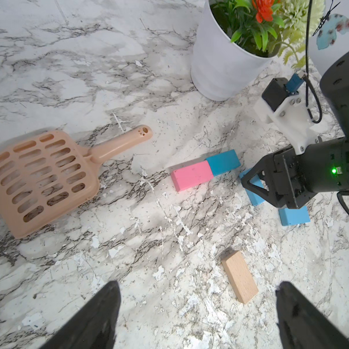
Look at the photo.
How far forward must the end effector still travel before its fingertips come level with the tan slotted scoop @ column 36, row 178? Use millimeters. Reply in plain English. Estimated 123mm.
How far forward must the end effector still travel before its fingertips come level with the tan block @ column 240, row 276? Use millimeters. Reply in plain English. Estimated 124mm.
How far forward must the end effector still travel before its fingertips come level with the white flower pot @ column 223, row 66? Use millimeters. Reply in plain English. Estimated 265mm.
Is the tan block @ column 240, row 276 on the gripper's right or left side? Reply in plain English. The answer is right.
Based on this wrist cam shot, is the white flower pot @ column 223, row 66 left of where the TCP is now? Nope.
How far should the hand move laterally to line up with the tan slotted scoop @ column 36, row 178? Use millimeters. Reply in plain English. Estimate: 172mm to the left.
